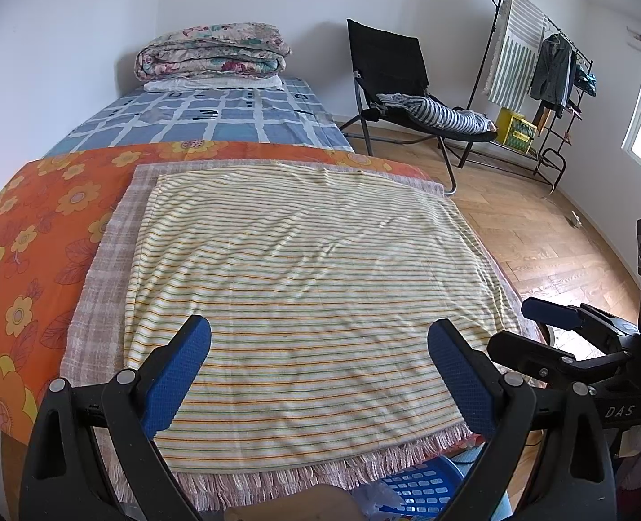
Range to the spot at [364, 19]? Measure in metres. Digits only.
1.258
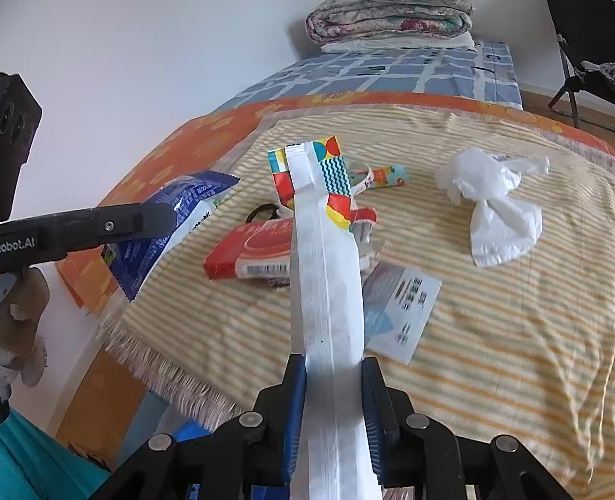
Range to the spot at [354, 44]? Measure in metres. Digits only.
1.113
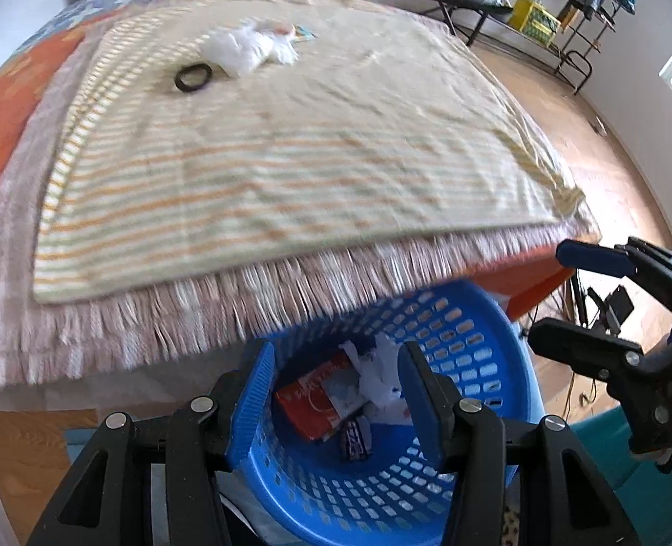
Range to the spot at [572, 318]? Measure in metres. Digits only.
0.617
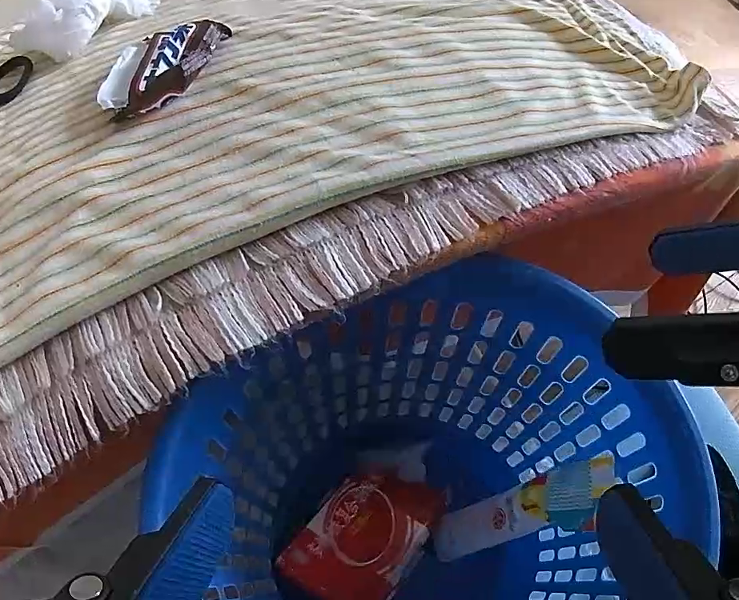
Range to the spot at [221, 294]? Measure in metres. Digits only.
0.153
